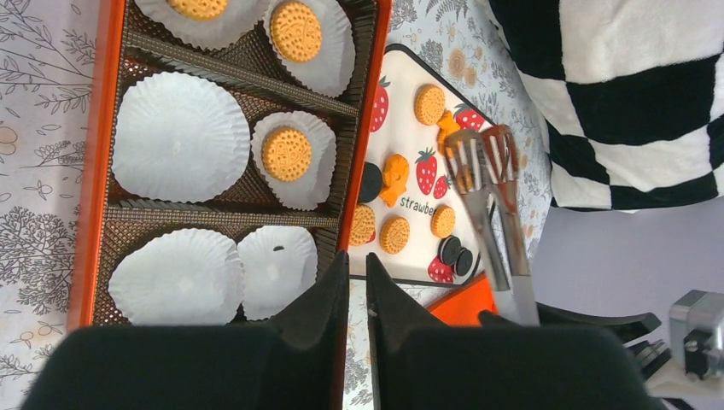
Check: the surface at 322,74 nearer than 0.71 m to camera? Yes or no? yes
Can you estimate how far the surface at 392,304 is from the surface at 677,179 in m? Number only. 0.750
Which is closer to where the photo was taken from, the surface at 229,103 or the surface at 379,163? surface at 229,103
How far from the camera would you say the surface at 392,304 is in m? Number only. 0.091
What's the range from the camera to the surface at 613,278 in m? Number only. 0.803
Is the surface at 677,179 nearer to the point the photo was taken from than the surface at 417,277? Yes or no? no
